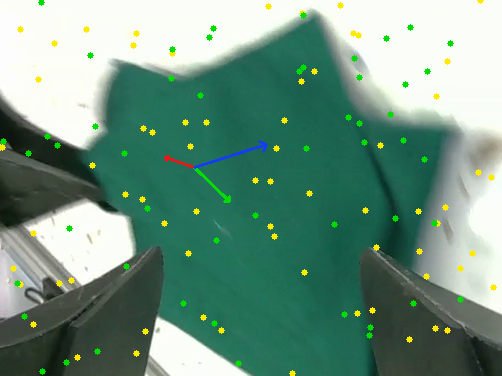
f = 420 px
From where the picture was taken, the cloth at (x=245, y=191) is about 27.9 cm away.
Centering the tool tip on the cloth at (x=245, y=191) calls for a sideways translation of 1.1 cm to the left.
